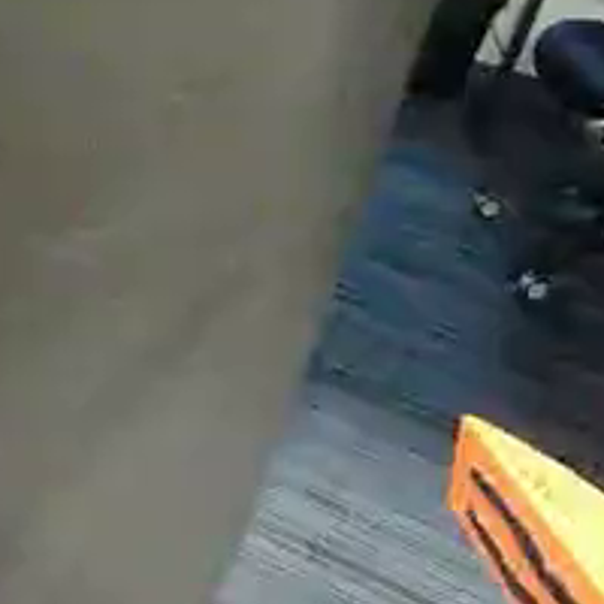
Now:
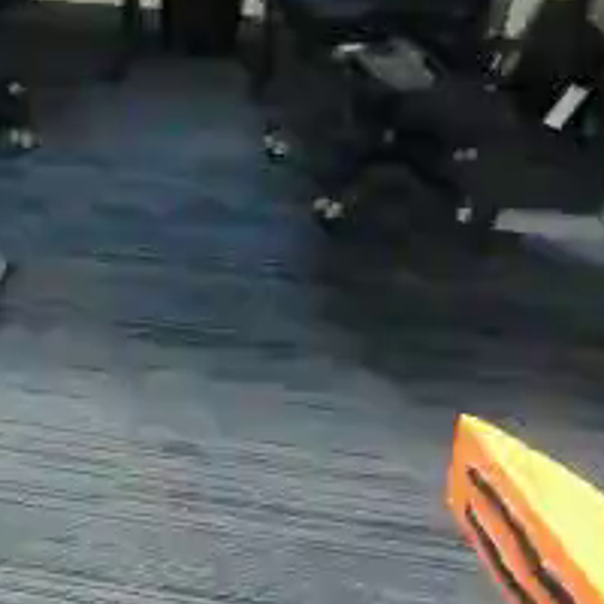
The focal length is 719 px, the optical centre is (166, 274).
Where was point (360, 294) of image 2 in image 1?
[554, 391]
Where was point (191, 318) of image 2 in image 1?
[364, 366]
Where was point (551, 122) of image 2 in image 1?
out of view
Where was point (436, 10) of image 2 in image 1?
out of view
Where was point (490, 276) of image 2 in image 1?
out of view
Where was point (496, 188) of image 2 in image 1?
out of view
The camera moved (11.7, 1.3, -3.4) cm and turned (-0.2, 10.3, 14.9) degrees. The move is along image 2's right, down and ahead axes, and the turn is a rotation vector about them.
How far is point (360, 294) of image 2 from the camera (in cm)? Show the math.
In image 1: (554, 391)
Lens distortion: small
With the camera's turn undone = (554, 391) rotated by (0.2, -10.3, -14.9) degrees = (416, 300)
Shift in x = 416 - 360 = 56 px
Pixels from centre = 416 - 166 = 250 px
Depth = (focal length * move right - pixels from centre * move ahead) / shift = (719 * 11.7 - 250 * (-3.4)) / 56 = (8412.3 - (-850)) / 56 = 9262.3 / 56 = 165.4 cm
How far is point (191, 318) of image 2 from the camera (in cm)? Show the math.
In image 1: (364, 366)
Lens distortion: small
With the camera's turn undone = (364, 366) rotated by (0.2, -10.3, -14.9) degrees = (247, 325)
Shift in x = 247 - 191 = 56 px
Pixels from centre = 247 - 166 = 81 px
Depth = (focal length * move right - pixels from centre * move ahead) / shift = (719 * 11.7 - 81 * (-3.4)) / 56 = (8412.3 - (-275.4)) / 56 = 8687.7 / 56 = 155.1 cm
